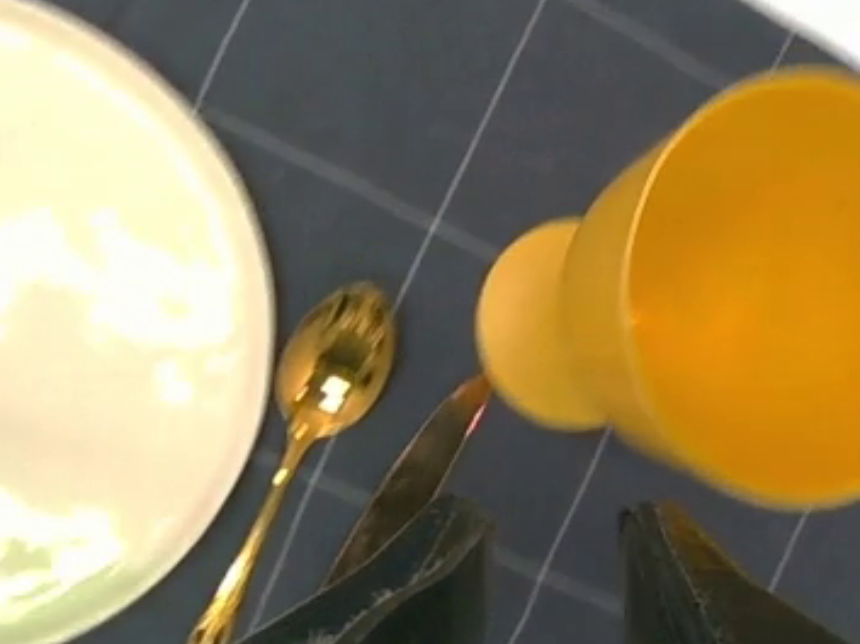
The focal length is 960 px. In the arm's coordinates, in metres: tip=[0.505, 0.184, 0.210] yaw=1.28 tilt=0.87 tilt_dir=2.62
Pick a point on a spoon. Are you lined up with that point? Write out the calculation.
Spoon: pixel (336, 363)
Spot straight below the gripper: (416, 430)
Offset right in the image ≈ -0.029 m
Offset up in the image ≈ 0.024 m
Image right, in the arm's axes = (cos(yaw), sin(yaw)) = (cos(1.28), sin(1.28)) = (0.287, 0.958)
Image up, in the arm's axes = (-sin(yaw), cos(yaw)) = (-0.958, 0.287)
Move = offset right × image right + offset up × image up = -0.029 × (0.287, 0.958) + 0.024 × (-0.958, 0.287) = (-0.031, -0.021) m
Goal = tip + move = (0.505, 0.184) + (-0.031, -0.021) = (0.474, 0.163) m
Distance to move = √((-0.031)² + (-0.021)²) = 0.037 m
Lined up (within 0.02 m)? 0.037 ≥ 0.02, so no
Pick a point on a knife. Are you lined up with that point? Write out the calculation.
Knife: pixel (421, 467)
Spot straight below the gripper: (416, 430)
Offset right in the image ≈ 0.002 m
Offset up in the image ≈ -0.013 m
Image right, in the arm's axes = (cos(yaw), sin(yaw)) = (cos(1.28), sin(1.28)) = (0.287, 0.958)
Image up, in the arm's axes = (-sin(yaw), cos(yaw)) = (-0.958, 0.287)
Move = offset right × image right + offset up × image up = 0.002 × (0.287, 0.958) + (-0.013) × (-0.958, 0.287) = (0.013, -0.002) m
Goal = tip + move = (0.505, 0.184) + (0.013, -0.002) = (0.518, 0.182) m
Distance to move = √(0.013² + (-0.002)²) = 0.013 m
Lined up (within 0.02 m)? 0.013 < 0.02, so yes
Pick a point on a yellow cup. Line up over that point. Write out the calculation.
Yellow cup: pixel (836, 280)
Spot straight below the gripper: (416, 430)
Offset right in the image ≈ 0.081 m
Offset up in the image ≈ 0.043 m
Image right, in the arm's axes = (cos(yaw), sin(yaw)) = (cos(1.28), sin(1.28)) = (0.287, 0.958)
Image up, in the arm's axes = (-sin(yaw), cos(yaw)) = (-0.958, 0.287)
Move = offset right × image right + offset up × image up = 0.081 × (0.287, 0.958) + 0.043 × (-0.958, 0.287) = (-0.018, 0.090) m
Goal = tip + move = (0.505, 0.184) + (-0.018, 0.090) = (0.487, 0.274) m
Distance to move = √((-0.018)² + 0.090²) = 0.092 m
Lined up already (within 0.02 m)? 0.092 ≥ 0.02, so no
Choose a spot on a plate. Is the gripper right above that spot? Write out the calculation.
Plate: pixel (37, 290)
Spot straight below the gripper: (416, 430)
Offset right in the image ≈ -0.120 m
Offset up in the image ≈ 0.045 m
Image right, in the arm's axes = (cos(yaw), sin(yaw)) = (cos(1.28), sin(1.28)) = (0.287, 0.958)
Image up, in the arm's axes = (-sin(yaw), cos(yaw)) = (-0.958, 0.287)
Move = offset right × image right + offset up × image up = -0.120 × (0.287, 0.958) + 0.045 × (-0.958, 0.287) = (-0.078, -0.102) m
Goal = tip + move = (0.505, 0.184) + (-0.078, -0.102) = (0.427, 0.082) m
Distance to move = √((-0.078)² + (-0.102)²) = 0.128 m
Lined up (within 0.02 m)? 0.128 ≥ 0.02, so no
